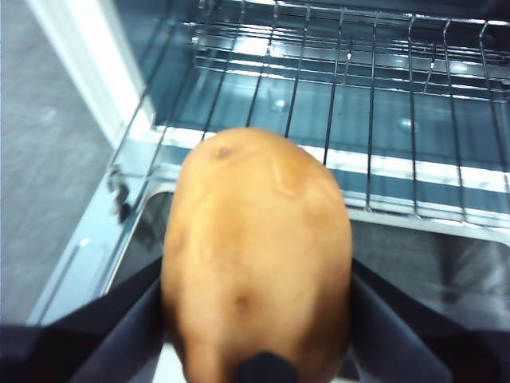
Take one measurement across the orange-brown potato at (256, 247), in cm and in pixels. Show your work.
Actual size ≈ 5.9 cm
Edge pixels: (256, 128), (256, 353)
Apparent size = 353 - 128 = 225 px
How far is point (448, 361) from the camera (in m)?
0.071
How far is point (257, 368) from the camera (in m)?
0.076
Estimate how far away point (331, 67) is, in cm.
30.8
